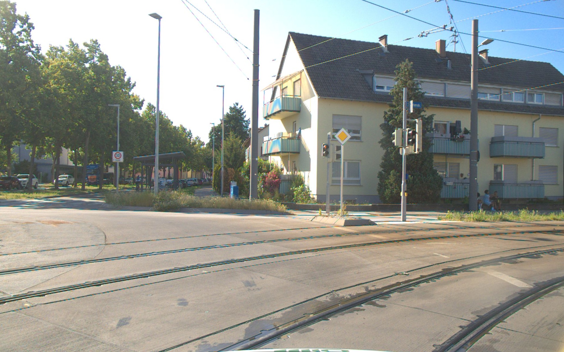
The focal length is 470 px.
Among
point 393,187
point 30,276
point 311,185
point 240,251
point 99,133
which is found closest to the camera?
point 30,276

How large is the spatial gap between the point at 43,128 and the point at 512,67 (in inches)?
1527

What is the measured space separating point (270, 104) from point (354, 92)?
23.8 feet

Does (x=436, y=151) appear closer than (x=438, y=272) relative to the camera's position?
No

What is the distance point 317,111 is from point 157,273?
942 inches

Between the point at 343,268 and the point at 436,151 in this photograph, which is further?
the point at 436,151

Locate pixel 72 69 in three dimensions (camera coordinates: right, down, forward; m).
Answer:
(-18.61, -8.56, 41.18)

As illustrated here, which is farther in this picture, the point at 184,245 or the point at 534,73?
the point at 534,73

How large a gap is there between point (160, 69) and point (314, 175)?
1223cm

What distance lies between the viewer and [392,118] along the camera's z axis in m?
27.6

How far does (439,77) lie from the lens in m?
32.8

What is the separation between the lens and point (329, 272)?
7.53 m

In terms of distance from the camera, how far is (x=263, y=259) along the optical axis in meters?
8.49

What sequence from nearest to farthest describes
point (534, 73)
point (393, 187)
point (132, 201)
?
point (132, 201), point (393, 187), point (534, 73)

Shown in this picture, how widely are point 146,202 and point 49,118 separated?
20.9 metres

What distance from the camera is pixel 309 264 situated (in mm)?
8159

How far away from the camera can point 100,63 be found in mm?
42886

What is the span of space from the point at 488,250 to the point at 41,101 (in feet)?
121

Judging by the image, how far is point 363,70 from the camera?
3304cm

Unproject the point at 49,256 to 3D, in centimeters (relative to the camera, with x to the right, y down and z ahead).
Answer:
(-406, 136, 811)

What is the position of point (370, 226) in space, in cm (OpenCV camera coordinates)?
(256, 155, 1447)

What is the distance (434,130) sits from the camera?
31.3m

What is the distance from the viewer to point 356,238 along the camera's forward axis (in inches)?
461
